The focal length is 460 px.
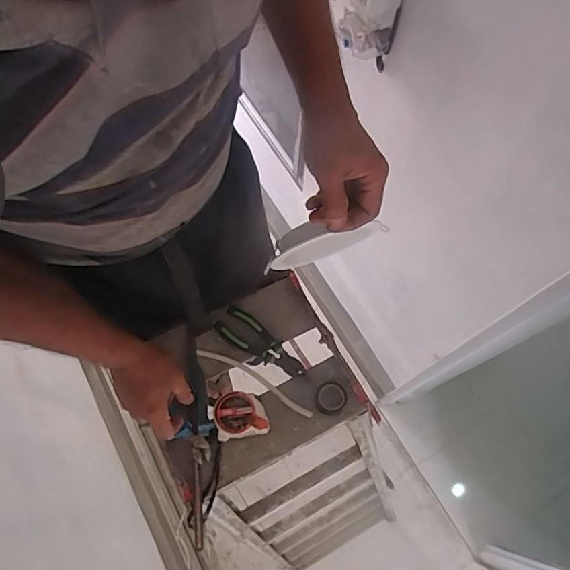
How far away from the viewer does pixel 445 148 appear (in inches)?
38.24

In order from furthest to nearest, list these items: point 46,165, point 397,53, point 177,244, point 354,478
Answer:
1. point 354,478
2. point 397,53
3. point 177,244
4. point 46,165

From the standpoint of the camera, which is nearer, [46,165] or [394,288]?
[46,165]

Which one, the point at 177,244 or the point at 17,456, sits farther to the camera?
the point at 17,456

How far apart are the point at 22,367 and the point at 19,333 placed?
125.7 cm

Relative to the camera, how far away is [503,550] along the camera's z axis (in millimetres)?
2161

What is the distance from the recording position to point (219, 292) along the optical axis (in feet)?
2.27

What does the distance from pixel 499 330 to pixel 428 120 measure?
1.946 ft

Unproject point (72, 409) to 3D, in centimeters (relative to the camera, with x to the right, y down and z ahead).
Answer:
(-83.9, 49.0, 183.6)

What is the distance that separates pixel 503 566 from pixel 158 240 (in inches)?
94.69

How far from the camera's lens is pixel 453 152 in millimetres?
957

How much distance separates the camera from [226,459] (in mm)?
658

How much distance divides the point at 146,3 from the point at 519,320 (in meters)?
1.17

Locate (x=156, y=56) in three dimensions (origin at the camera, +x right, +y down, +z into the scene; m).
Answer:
(-0.070, -0.125, 0.255)

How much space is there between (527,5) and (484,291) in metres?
0.61

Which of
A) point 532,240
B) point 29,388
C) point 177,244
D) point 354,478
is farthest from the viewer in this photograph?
point 29,388

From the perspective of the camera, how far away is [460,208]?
103.7cm

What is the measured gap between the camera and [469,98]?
33.61 inches

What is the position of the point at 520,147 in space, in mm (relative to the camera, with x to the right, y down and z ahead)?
(415, -242, 817)

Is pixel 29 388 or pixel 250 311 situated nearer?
pixel 250 311

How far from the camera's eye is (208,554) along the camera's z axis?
220.5cm

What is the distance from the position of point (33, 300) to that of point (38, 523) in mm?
966

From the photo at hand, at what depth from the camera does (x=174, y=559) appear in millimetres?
1990
